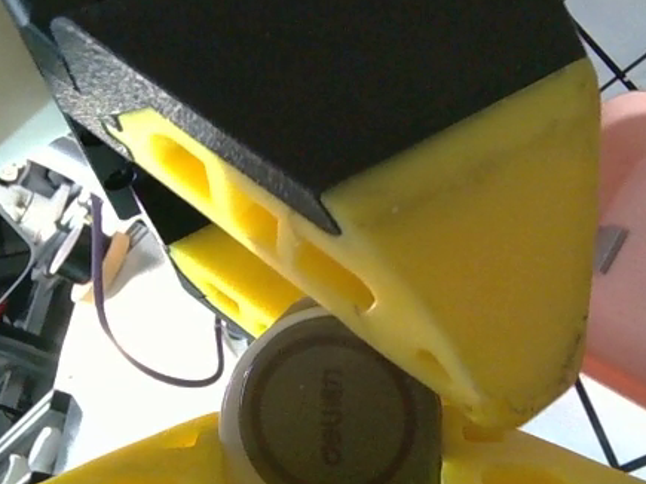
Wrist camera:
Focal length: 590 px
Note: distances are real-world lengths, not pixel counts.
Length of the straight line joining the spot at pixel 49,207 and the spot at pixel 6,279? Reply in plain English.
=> Looks like 1383 millimetres.
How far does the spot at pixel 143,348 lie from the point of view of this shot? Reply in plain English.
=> About 701 millimetres.
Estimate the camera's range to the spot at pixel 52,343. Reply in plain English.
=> Maybe 3206 millimetres.
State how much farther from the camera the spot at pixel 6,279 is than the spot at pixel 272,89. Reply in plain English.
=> I'd say 60 millimetres.
